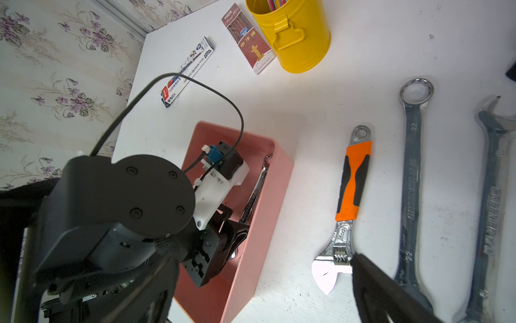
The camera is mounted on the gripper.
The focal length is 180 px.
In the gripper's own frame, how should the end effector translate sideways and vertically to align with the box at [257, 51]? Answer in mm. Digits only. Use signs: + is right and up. (-6, 109)
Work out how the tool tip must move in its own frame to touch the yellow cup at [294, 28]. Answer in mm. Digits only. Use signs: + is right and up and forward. (45, 126, 218)
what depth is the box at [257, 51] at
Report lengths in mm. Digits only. 358
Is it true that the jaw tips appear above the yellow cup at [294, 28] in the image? no
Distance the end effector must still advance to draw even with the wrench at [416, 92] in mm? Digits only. 175
